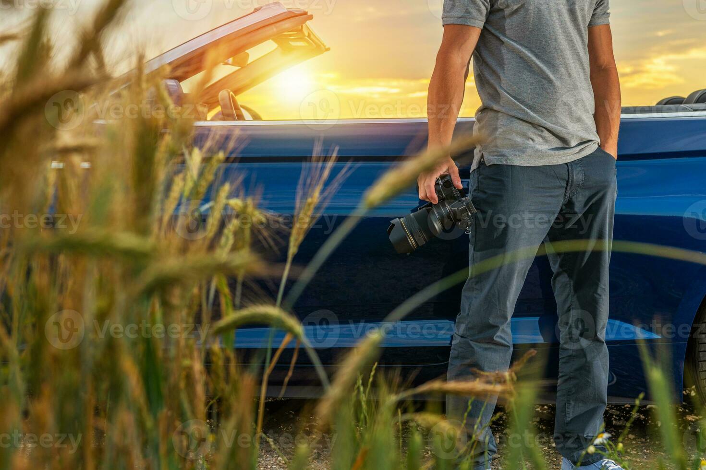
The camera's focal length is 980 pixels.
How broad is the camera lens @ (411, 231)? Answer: 0.08 metres
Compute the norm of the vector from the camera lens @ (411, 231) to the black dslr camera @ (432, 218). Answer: 0.06 metres
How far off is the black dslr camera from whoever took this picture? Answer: 2.25 metres
